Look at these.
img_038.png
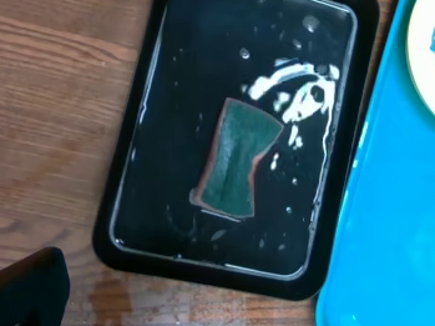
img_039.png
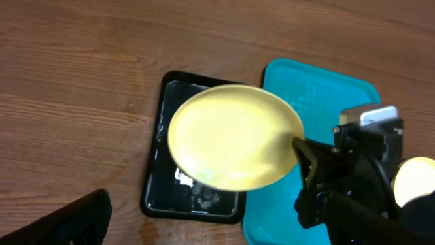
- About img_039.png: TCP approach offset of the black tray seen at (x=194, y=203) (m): 0.237
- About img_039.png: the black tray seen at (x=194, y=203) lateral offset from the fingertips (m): left by 0.046
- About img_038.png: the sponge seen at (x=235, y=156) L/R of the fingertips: left
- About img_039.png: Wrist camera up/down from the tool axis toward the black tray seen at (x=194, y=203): down
